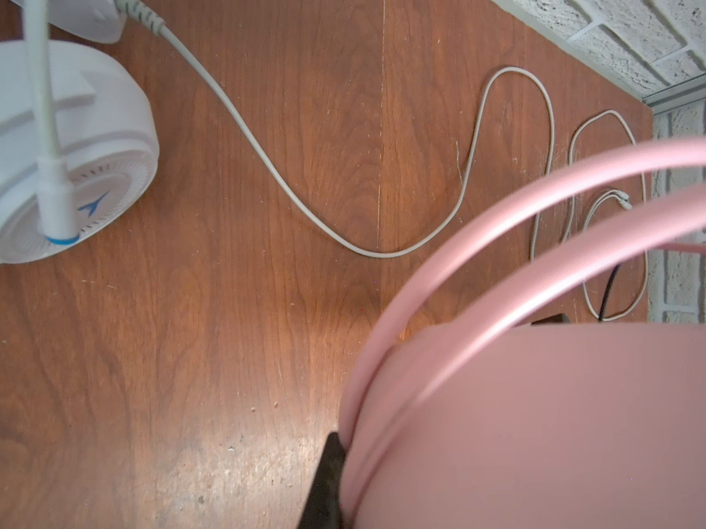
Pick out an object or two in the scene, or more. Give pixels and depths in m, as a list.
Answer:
- all-white headset (118, 138): 0.117 m

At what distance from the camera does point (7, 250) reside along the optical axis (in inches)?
4.44

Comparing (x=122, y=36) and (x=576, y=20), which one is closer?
(x=122, y=36)

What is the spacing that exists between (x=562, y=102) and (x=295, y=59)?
37.5cm

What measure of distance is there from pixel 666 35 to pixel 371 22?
1.597 feet

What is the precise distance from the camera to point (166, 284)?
19.0 centimetres

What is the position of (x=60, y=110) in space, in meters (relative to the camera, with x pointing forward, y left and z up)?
(0.099, 0.096, 0.047)

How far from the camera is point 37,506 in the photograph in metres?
0.159

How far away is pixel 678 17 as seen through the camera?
1.374ft

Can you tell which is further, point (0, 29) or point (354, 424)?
point (0, 29)

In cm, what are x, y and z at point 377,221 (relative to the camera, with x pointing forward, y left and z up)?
(26.7, -2.1, 3.5)

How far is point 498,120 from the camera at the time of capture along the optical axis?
0.347 metres

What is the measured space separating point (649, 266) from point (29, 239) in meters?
0.851

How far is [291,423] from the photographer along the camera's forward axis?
0.748 ft

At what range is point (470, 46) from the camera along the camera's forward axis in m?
0.325

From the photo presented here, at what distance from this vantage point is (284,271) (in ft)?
0.744

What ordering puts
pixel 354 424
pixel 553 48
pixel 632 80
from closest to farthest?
1. pixel 354 424
2. pixel 553 48
3. pixel 632 80

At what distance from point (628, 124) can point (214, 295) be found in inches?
26.49
